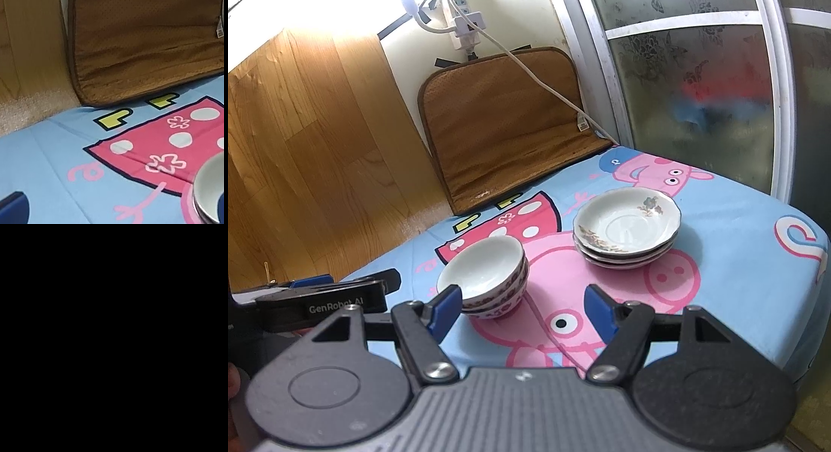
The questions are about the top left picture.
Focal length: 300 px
So how far away from us is the brown cushion near (143, 12) in this picture in meters? No need to be exact.

Roughly 0.51 m.

What depth does the camera see point (44, 10) at in meters? No need to be exact.

Roughly 0.44 m.

For this image, is the camera closer to point (12, 110) or not, when compared with point (166, 31)? Answer yes or no.

Yes.

In this picture, how far from the camera is point (218, 172) in meters? No need to be exact.

Roughly 0.23 m.

Point (90, 195) — depth in meters? No need to be exact.

Roughly 0.29 m.

the depth at point (179, 57) in meters? No need to be exact.

Roughly 0.56 m.

Estimate the distance from the camera to point (197, 174). Report lengths in meters. No need to be exact.

Roughly 0.23 m.

What is the true 3D distance from point (179, 57) to the brown cushion near (143, 12) in meters? No need to be exact.

Roughly 0.12 m.

